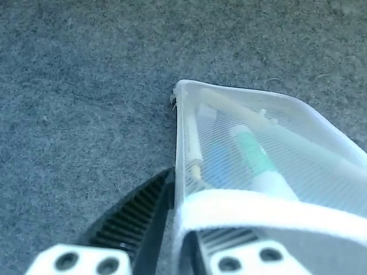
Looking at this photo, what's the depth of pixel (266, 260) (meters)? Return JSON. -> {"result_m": 0.077}
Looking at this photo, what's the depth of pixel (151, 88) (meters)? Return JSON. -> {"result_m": 0.276}
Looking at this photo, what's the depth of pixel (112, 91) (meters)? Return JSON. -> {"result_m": 0.273}
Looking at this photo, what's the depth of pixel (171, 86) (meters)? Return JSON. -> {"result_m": 0.278}
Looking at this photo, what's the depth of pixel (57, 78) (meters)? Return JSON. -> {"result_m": 0.274}
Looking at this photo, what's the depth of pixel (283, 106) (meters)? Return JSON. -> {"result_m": 0.268}
